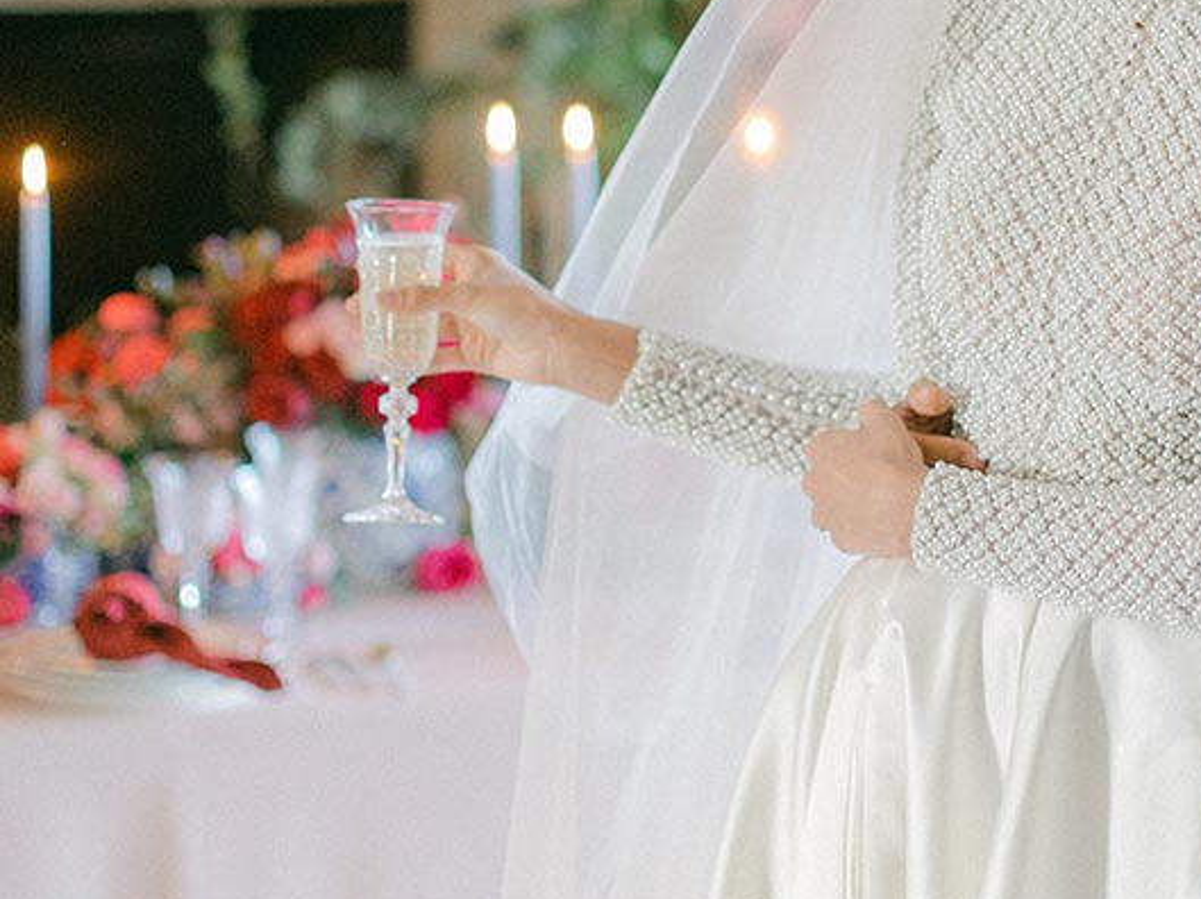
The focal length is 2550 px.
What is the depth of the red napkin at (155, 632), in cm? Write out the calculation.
Opposite edges: (73, 629), (277, 668)
Physical size ≈ 23.5 cm
Size in the image = sqrt((277 - 73)^2 + (668 - 629)^2) = 208 px
Depth = focal length * physical size / size in the image = 2550 * 23.5 / 208 = 288.1 cm
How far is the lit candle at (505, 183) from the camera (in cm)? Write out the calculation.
Opposite edges: (501, 101), (506, 260)
Physical size ≈ 21.0 cm
Size in the image = sqrt((506 - 501)^2 + (260 - 101)^2) = 159 px
Depth = focal length * physical size / size in the image = 2550 * 21.0 / 159 = 336.8 cm
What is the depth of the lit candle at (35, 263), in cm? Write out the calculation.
Opposite edges: (35, 144), (33, 413)
Physical size ≈ 36.2 cm
Size in the image = sqrt((35 - 33)^2 + (413 - 144)^2) = 269 px
Depth = focal length * physical size / size in the image = 2550 * 36.2 / 269 = 343.2 cm
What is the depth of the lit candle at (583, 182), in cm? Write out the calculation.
Opposite edges: (575, 103), (583, 232)
Physical size ≈ 15.5 cm
Size in the image = sqrt((583 - 575)^2 + (232 - 103)^2) = 129 px
Depth = focal length * physical size / size in the image = 2550 * 15.5 / 129 = 306.4 cm
